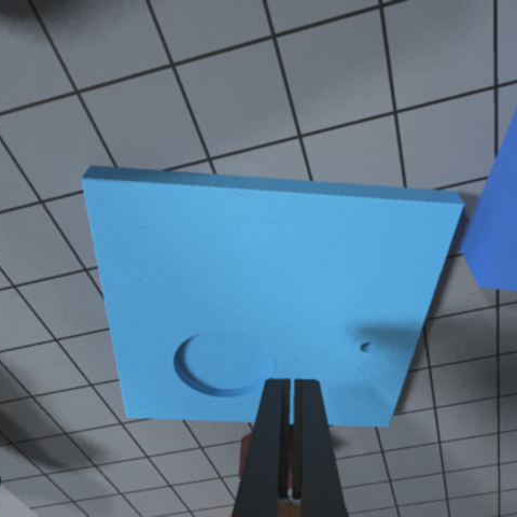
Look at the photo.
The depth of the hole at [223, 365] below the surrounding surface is 4 millimetres.
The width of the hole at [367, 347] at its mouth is 5 millimetres.
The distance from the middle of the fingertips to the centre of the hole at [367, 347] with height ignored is 32 millimetres.
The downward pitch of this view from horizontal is 54 deg.
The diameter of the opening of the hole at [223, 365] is 36 millimetres.
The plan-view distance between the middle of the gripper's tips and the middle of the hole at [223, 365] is 35 millimetres.
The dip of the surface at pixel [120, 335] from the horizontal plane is 0 deg.
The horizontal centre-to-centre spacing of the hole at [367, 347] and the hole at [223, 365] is 52 millimetres.
